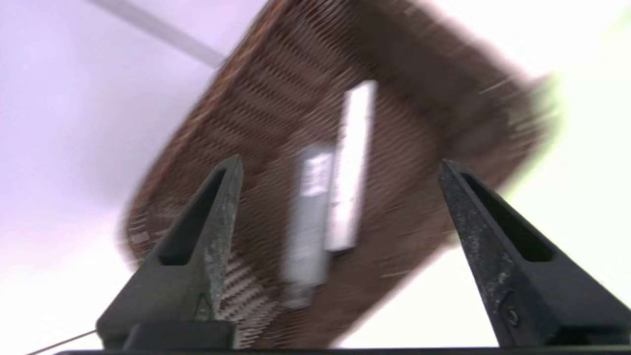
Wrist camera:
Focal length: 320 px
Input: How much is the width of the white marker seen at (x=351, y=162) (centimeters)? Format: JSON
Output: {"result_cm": 2.9}
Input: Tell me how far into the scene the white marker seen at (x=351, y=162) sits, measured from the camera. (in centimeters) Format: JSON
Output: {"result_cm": 29.1}
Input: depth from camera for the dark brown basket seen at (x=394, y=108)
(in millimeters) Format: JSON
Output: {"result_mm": 282}
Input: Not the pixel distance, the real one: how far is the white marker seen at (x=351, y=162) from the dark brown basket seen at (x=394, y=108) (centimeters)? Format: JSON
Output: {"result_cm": 6.1}
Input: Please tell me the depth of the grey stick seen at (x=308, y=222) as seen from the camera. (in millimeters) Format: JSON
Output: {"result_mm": 292}
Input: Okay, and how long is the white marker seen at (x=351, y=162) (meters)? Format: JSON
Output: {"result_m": 0.155}
